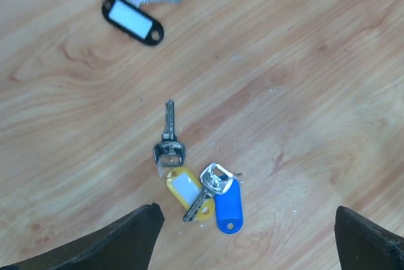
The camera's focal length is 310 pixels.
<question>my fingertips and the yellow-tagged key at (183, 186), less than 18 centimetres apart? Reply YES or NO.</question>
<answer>YES</answer>
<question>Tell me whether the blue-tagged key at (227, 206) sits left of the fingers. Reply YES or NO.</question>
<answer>YES</answer>
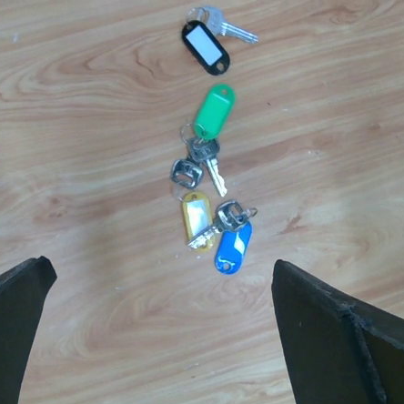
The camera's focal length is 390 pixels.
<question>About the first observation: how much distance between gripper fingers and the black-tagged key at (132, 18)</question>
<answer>18.4 centimetres</answer>
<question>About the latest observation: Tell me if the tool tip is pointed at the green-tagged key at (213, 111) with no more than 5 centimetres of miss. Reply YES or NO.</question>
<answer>NO</answer>
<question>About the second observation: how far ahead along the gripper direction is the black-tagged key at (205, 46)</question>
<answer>22.5 centimetres</answer>
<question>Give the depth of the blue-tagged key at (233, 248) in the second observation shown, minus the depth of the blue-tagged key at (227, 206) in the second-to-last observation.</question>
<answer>6.4 centimetres</answer>
